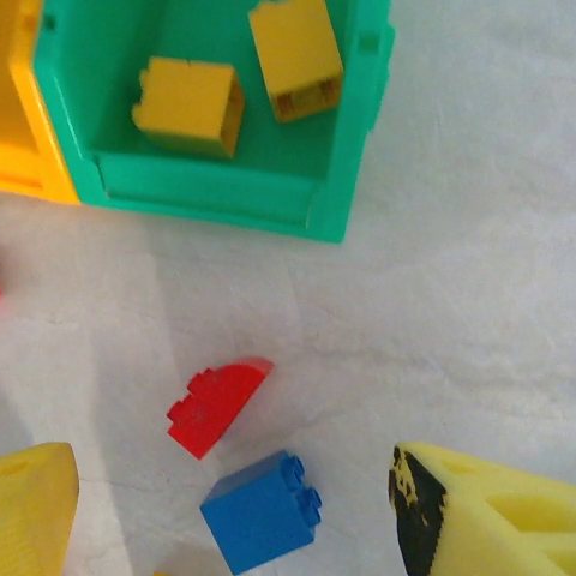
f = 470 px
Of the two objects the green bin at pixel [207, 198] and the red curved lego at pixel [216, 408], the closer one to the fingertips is the red curved lego.
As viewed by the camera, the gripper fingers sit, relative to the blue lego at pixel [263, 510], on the left.
